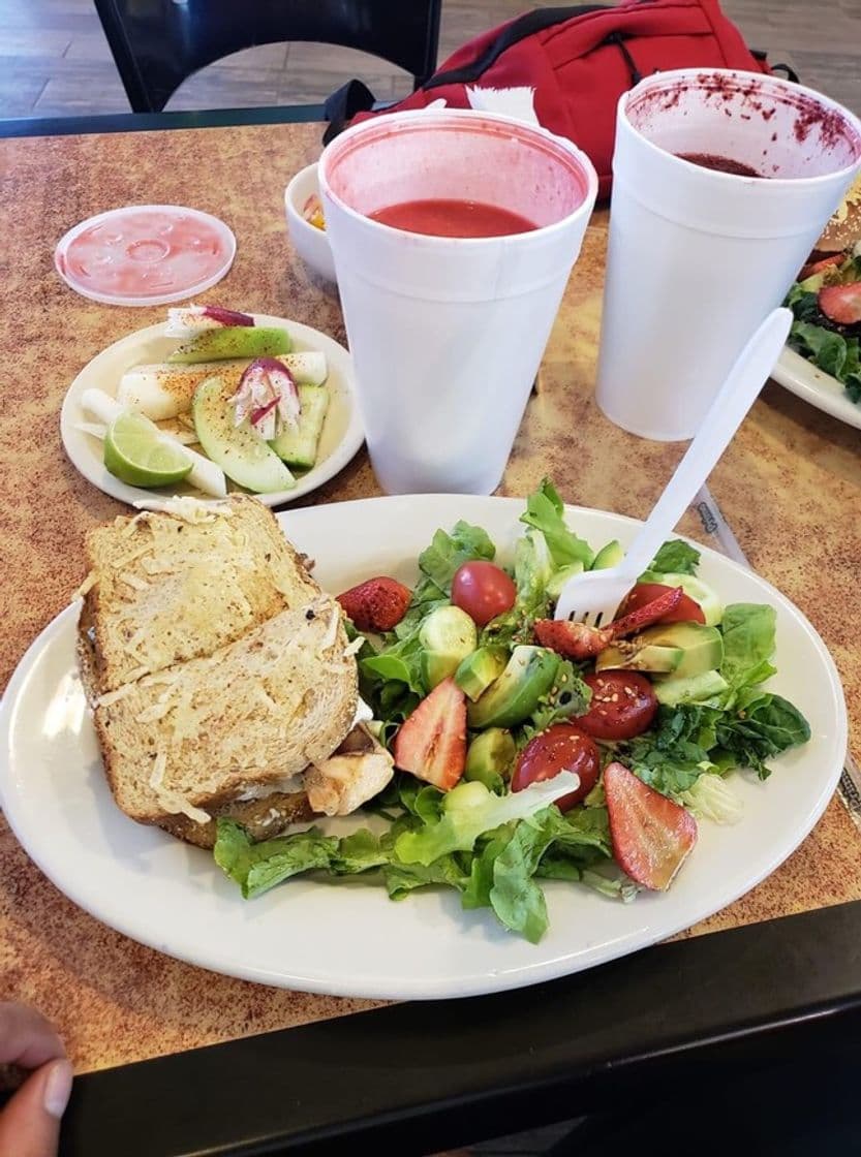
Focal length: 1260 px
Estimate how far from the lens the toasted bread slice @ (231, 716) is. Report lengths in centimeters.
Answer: 43.3
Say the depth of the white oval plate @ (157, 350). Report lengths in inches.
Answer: 25.2
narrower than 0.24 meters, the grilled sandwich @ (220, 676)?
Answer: yes
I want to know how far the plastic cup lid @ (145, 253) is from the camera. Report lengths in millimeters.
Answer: 726
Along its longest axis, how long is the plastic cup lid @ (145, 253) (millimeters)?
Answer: 104
